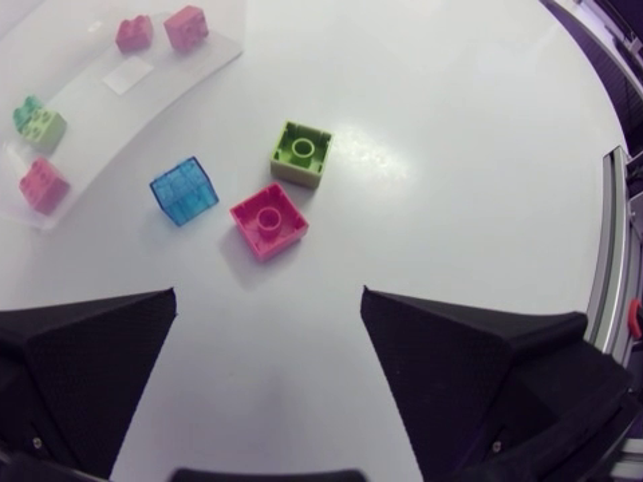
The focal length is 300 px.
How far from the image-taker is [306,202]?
19.1cm

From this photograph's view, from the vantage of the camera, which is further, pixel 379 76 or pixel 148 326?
pixel 379 76

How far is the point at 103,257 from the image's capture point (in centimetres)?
16.2

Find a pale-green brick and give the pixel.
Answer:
(39, 123)

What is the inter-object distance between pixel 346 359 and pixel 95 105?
0.276 meters

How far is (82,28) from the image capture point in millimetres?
207

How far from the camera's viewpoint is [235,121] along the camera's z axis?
199mm

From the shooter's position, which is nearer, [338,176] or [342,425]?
[342,425]

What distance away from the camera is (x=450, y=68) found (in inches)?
9.79

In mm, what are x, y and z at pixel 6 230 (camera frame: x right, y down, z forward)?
(-257, -2, 149)

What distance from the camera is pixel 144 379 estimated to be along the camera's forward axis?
0.241ft

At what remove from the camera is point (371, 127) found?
213mm

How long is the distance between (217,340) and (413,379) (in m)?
0.122

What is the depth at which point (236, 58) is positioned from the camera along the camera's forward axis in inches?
8.47

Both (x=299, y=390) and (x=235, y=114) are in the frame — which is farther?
(x=235, y=114)

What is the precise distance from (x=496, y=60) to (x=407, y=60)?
14.0 cm

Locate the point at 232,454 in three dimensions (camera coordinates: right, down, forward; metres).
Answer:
(-0.047, 0.132, 0.146)

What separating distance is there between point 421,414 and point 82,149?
26.6cm
